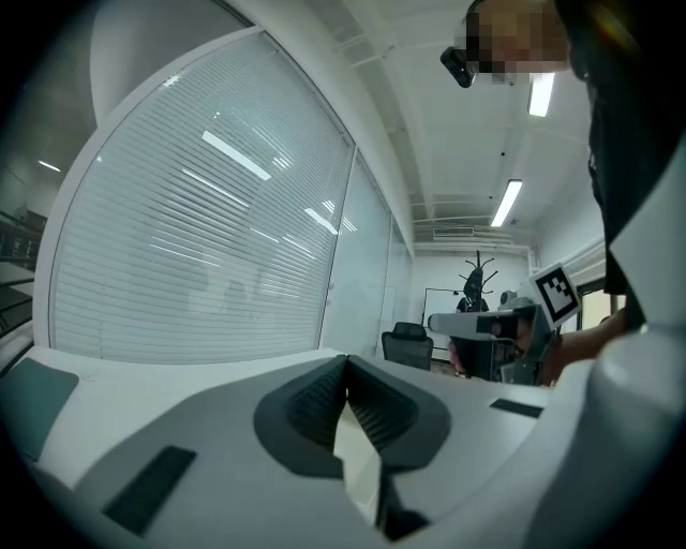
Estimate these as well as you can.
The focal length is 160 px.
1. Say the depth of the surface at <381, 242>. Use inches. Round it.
~67 in.
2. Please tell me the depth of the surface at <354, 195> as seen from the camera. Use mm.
~1168 mm.
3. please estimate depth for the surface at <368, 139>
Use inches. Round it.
~54 in.
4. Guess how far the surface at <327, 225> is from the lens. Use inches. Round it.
~36 in.
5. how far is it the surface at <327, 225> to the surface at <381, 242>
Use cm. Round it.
~93 cm.
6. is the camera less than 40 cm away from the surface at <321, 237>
No.
